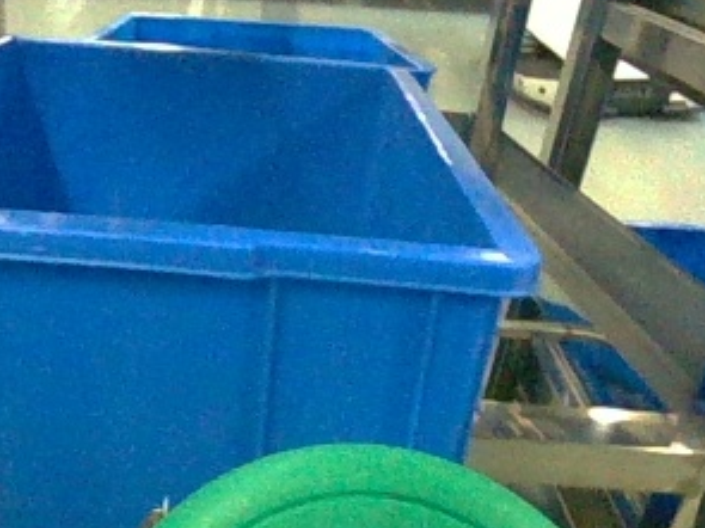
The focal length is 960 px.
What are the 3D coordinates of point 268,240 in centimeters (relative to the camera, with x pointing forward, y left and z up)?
(38.8, 3.4, 0.9)

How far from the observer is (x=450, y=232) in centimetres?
49.7

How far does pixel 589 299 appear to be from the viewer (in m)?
0.907

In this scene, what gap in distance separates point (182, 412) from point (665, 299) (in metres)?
0.559

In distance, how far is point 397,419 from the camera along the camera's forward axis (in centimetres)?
42.7

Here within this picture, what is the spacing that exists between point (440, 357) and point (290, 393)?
0.218ft

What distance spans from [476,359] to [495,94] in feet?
2.874

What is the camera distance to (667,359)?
30.44 inches

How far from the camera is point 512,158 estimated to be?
1193 mm

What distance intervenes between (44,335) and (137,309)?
0.043m

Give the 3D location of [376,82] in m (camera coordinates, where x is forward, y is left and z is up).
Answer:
(0.839, -0.018, 0.154)

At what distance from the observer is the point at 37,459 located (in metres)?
0.422

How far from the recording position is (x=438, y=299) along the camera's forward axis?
40.0cm

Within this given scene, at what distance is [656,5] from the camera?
115.8 cm

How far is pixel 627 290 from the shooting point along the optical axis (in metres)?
0.890

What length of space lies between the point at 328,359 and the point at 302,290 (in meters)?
0.036

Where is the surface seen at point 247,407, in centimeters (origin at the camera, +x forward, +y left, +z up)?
(41.7, 4.7, -6.3)
